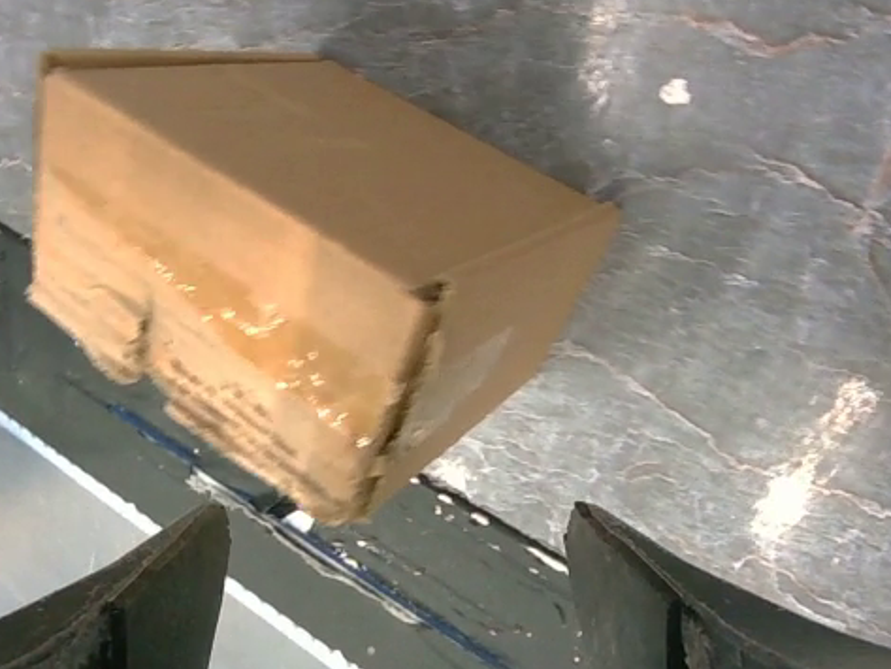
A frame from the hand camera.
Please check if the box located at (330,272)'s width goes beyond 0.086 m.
yes

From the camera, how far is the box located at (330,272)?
13.8 cm

